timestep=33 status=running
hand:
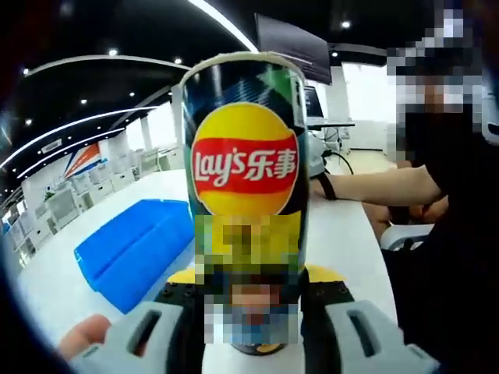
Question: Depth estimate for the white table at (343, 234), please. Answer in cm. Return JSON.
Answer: {"value_cm": 24.6}

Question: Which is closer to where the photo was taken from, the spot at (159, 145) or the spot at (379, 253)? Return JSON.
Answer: {"value": "spot at (379, 253)"}

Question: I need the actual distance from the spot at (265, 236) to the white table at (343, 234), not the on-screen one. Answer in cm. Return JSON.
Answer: {"value_cm": 23.9}

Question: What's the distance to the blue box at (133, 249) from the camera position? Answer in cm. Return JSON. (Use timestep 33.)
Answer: {"value_cm": 16.1}

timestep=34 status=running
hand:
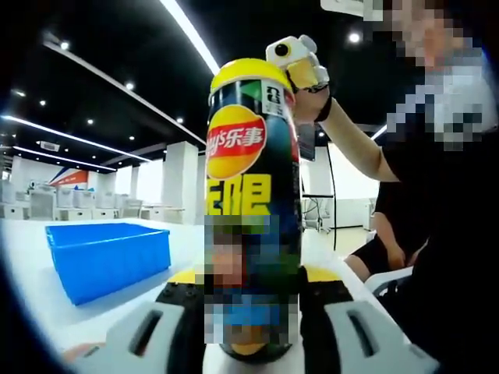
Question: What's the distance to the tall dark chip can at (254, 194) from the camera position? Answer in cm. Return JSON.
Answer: {"value_cm": 8.7}

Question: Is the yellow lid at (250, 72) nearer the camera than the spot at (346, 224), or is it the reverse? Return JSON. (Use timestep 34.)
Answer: {"value": "yellow lid at (250, 72)"}

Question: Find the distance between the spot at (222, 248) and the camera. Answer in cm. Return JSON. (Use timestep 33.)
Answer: {"value_cm": 6.9}

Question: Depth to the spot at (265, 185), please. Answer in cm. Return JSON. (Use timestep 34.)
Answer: {"value_cm": 8.8}

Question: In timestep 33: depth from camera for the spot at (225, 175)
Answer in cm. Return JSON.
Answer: {"value_cm": 6.2}

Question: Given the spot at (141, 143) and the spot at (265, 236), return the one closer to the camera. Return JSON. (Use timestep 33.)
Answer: {"value": "spot at (265, 236)"}

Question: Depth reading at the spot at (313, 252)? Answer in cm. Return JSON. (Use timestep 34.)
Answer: {"value_cm": 37.0}

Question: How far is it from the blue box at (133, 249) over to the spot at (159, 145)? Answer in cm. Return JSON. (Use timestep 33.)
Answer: {"value_cm": 572.6}

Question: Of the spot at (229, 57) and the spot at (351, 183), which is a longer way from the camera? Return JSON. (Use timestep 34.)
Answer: {"value": "spot at (351, 183)"}

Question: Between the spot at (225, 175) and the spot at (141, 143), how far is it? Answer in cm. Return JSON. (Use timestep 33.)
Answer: {"value_cm": 626.3}

